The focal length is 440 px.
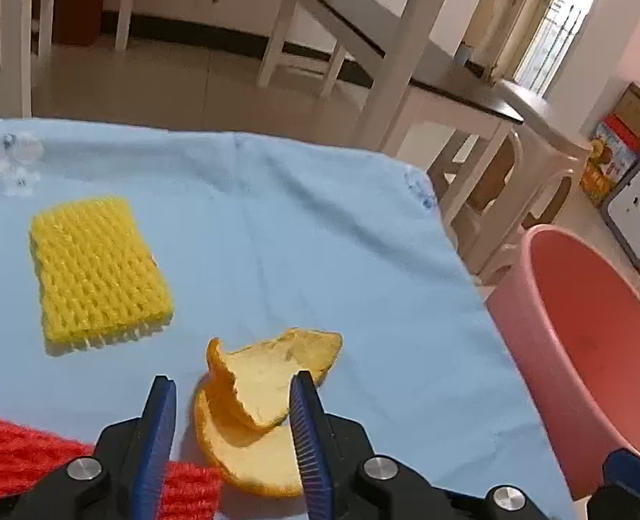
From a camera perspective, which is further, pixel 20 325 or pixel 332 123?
pixel 332 123

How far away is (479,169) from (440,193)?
0.187m

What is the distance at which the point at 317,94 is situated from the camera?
164.4 centimetres

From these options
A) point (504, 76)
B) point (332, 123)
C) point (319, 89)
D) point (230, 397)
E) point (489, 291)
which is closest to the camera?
point (230, 397)

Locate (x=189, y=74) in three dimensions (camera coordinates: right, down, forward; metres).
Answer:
(-0.441, -0.667, 1.414)

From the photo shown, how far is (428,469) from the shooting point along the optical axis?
0.614ft

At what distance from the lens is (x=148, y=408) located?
9.7 cm

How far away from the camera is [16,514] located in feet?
0.183

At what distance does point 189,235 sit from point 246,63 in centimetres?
162.4

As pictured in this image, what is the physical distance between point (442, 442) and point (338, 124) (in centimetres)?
143.3

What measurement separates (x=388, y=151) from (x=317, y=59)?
114.4cm

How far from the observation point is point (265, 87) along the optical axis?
5.003ft

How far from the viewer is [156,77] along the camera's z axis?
133.7 cm

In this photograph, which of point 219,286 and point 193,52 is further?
point 193,52

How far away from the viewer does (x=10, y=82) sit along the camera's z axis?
0.514m

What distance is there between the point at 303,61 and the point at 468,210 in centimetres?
98.9

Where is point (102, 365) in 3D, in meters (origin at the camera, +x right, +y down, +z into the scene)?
(-0.090, 0.045, 0.164)

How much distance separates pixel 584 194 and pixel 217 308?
266.7 cm

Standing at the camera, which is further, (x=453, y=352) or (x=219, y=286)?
(x=453, y=352)

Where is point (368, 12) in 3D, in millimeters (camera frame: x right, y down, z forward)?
(162, -676, 1068)

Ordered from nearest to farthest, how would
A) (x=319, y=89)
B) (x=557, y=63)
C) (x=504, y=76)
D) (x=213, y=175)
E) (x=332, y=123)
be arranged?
(x=213, y=175) → (x=332, y=123) → (x=319, y=89) → (x=557, y=63) → (x=504, y=76)

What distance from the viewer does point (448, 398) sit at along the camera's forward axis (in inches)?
8.61

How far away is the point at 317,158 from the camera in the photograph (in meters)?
0.300
